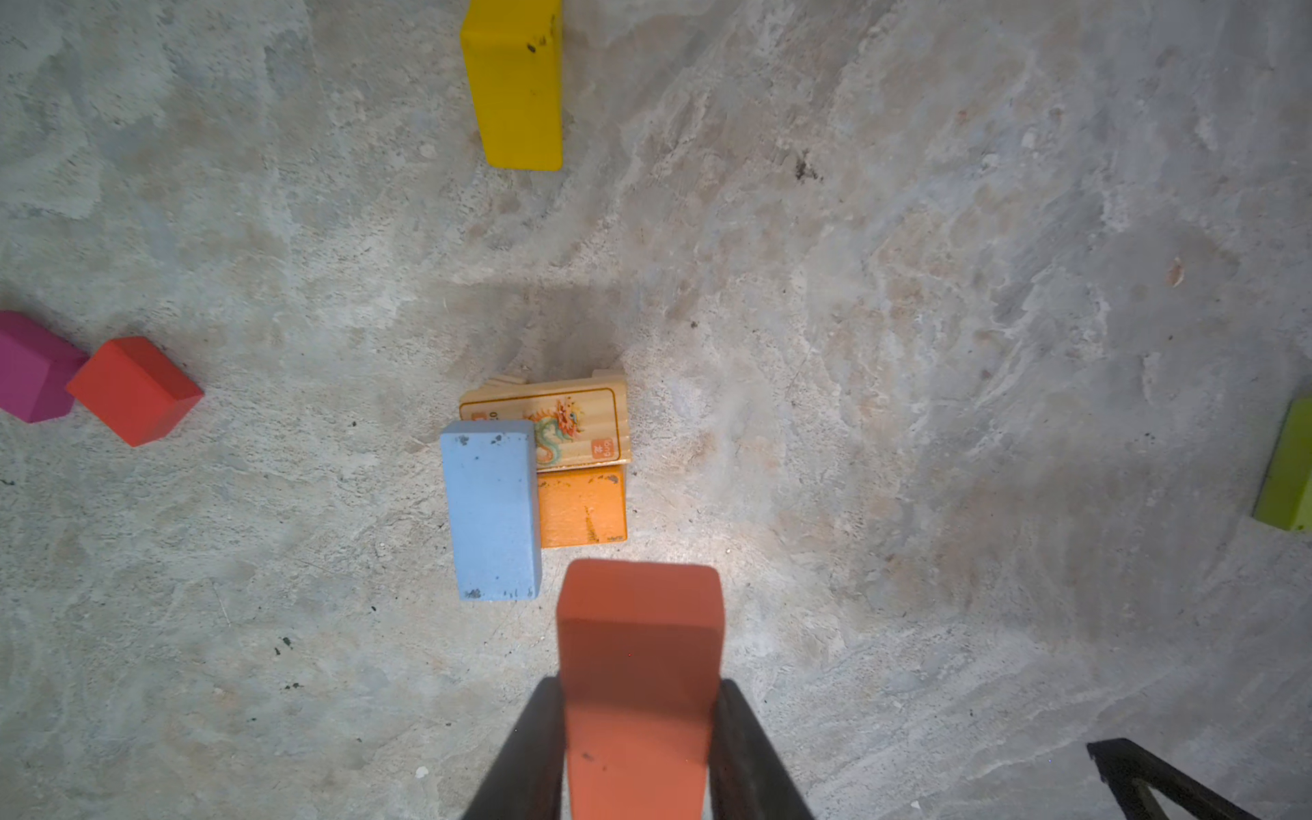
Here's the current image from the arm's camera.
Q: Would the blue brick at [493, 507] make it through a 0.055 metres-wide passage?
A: Yes.
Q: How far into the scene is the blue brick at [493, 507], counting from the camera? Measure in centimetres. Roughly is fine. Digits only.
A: 16
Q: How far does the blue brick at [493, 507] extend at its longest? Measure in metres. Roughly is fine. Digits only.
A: 0.06
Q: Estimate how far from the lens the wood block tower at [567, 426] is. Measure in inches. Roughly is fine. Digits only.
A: 7
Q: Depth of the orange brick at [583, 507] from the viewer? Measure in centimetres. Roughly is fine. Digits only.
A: 18
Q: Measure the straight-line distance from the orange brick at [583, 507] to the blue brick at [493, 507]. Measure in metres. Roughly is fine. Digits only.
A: 0.03
